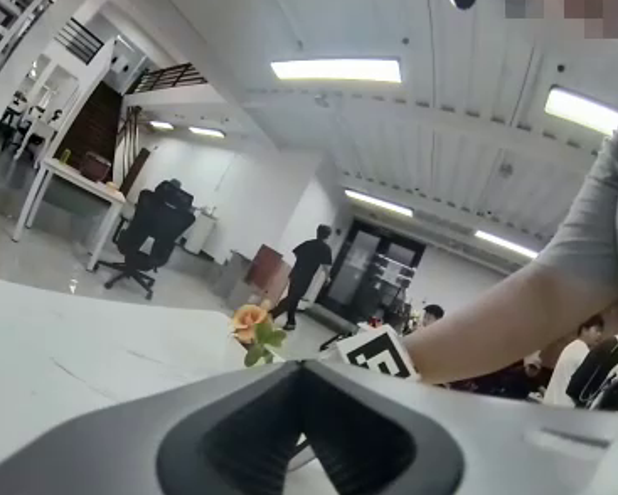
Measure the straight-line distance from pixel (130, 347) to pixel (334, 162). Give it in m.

4.344

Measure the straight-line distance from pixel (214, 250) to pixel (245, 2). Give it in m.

3.565

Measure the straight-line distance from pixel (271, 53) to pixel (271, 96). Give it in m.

0.733

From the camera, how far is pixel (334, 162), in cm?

429.5

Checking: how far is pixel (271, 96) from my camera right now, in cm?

305.6

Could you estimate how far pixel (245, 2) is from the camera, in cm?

173.6

